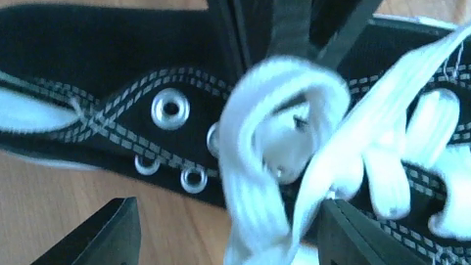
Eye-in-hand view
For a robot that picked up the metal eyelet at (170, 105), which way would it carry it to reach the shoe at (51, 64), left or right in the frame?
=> left
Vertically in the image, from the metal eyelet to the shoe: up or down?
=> up
